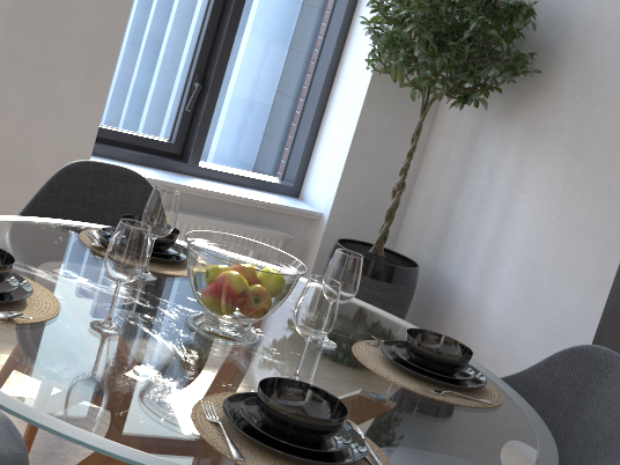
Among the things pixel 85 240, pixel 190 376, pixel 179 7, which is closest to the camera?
pixel 190 376

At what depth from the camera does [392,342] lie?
2509mm

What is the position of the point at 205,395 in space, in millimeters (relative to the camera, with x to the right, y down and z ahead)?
(-189, 291, 1858)

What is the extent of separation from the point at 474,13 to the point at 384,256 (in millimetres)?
1232

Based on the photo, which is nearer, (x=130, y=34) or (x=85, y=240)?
(x=85, y=240)

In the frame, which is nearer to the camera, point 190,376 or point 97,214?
point 190,376

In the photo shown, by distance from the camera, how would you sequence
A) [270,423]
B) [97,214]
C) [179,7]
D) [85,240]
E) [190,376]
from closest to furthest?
[270,423] < [190,376] < [85,240] < [97,214] < [179,7]

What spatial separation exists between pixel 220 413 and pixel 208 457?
185 mm

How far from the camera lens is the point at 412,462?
6.09ft

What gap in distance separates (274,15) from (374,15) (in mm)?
520

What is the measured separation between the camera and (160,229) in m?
2.43

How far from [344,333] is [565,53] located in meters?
2.57

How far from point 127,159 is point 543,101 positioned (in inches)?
78.5

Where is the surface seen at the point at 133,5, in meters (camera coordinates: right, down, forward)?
(-0.86, -1.11, 4.91)

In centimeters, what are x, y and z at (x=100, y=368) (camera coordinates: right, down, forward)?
(-37, 24, 182)

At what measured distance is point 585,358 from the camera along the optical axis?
2723 mm

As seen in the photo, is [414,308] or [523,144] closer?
[523,144]

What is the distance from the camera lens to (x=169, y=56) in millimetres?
5078

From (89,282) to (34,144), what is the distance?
7.55 ft

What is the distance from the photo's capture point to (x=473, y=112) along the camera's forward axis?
16.8 ft

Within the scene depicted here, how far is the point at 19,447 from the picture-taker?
2124mm

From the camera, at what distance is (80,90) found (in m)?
4.45

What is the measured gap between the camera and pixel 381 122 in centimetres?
522
